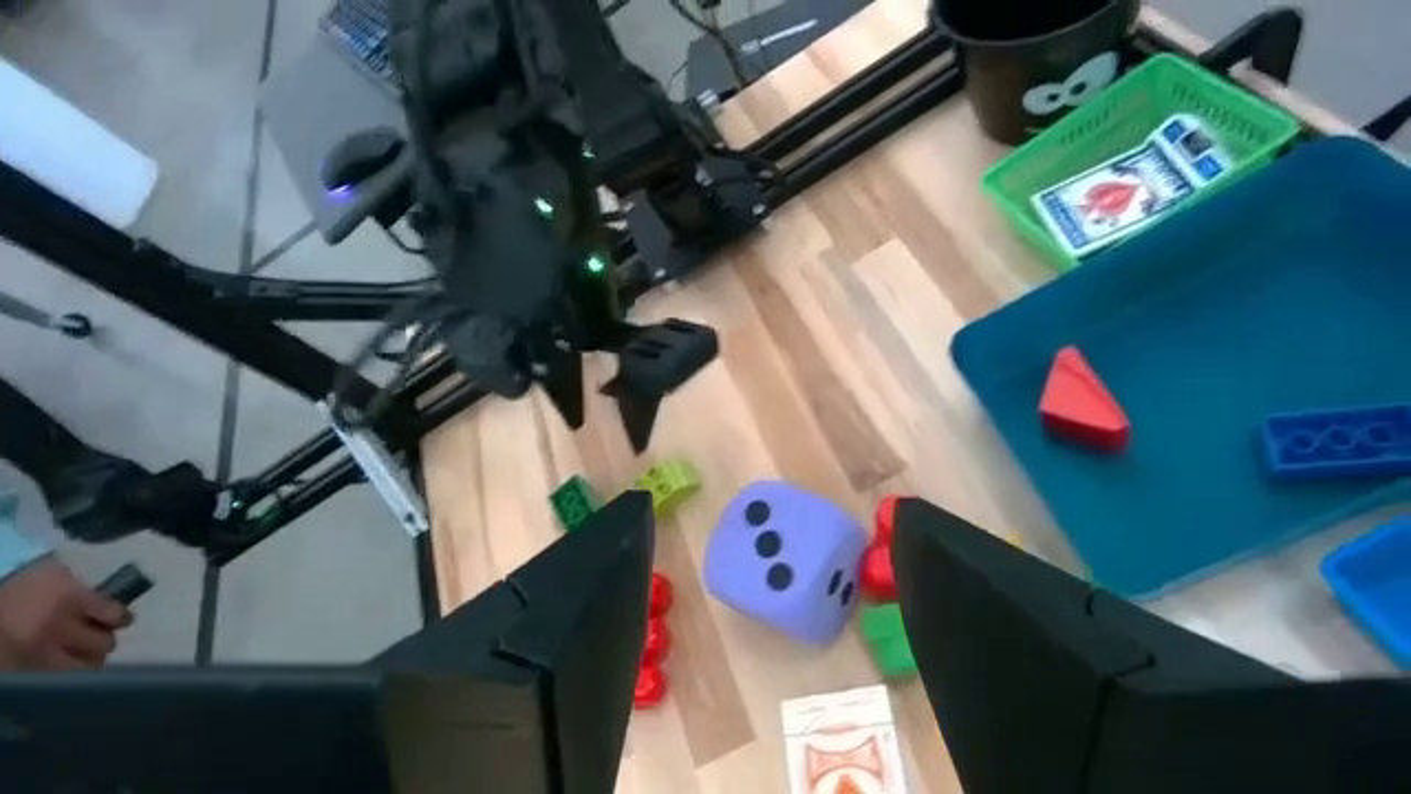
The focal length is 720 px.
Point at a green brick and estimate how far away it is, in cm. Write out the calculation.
Location: (885, 631)
Endpoints: (876, 605), (897, 675)
Span in the image = √((897 - 876)² + (675 - 605)²) = 73 px
Actual span ≈ 4.2 cm
Distance = focal length · actual span / span in the image = 720 · 4.2 / 73 = 41.4 cm
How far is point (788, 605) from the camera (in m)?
0.411
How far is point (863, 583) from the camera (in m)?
0.449
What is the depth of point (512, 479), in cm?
65.3
